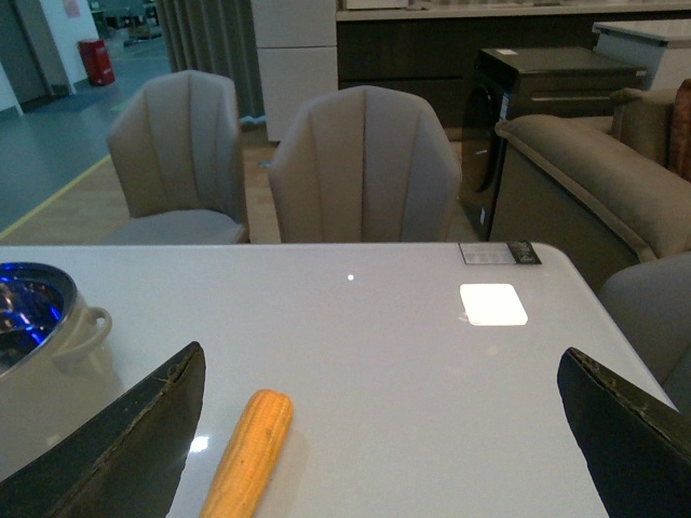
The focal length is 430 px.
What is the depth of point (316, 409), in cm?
50.5
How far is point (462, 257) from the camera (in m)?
0.805
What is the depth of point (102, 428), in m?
0.071
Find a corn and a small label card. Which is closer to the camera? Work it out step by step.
Corn: pixel (248, 453), depth: about 39.7 cm
Small label card: pixel (500, 253), depth: about 81.1 cm
Compare the depths: 39.7 < 81.1
Closer to the camera: corn
